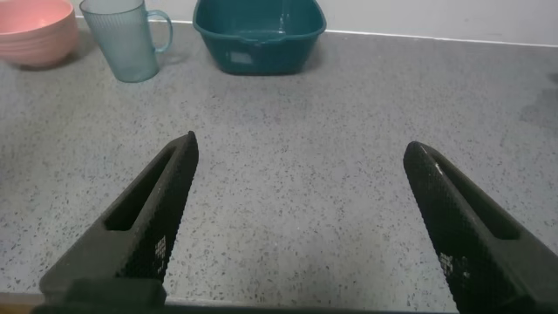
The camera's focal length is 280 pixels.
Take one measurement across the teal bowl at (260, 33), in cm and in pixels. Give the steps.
Actual size ≈ 17.1 cm
Edges: (202, 37), (317, 37)
Apparent size = 317 − 202 = 115 px
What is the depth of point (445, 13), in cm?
58.3
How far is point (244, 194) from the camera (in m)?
0.315
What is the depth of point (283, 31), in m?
0.566
